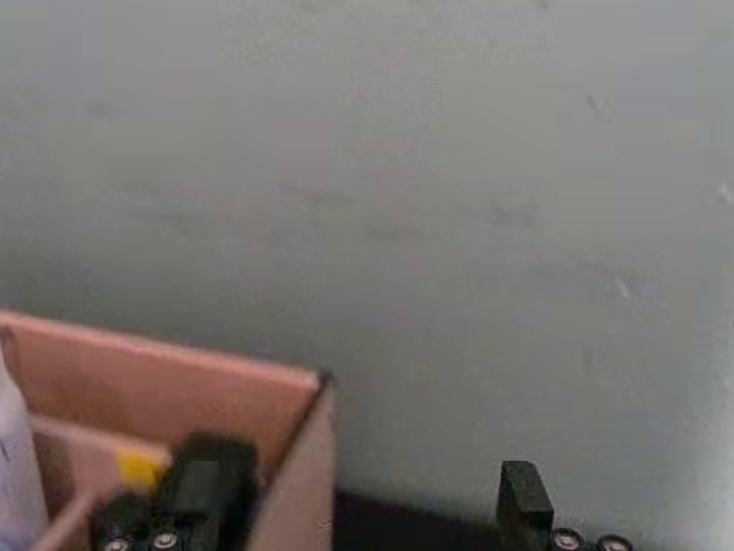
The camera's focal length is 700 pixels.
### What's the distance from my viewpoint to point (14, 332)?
around 33.1 cm

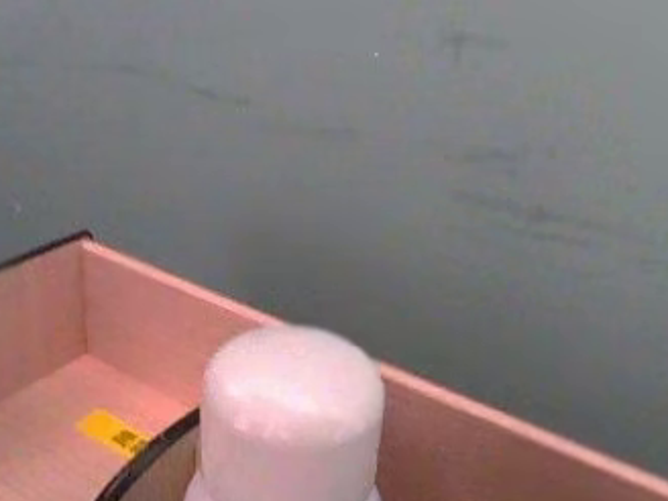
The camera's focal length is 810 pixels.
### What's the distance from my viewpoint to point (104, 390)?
around 31.7 cm

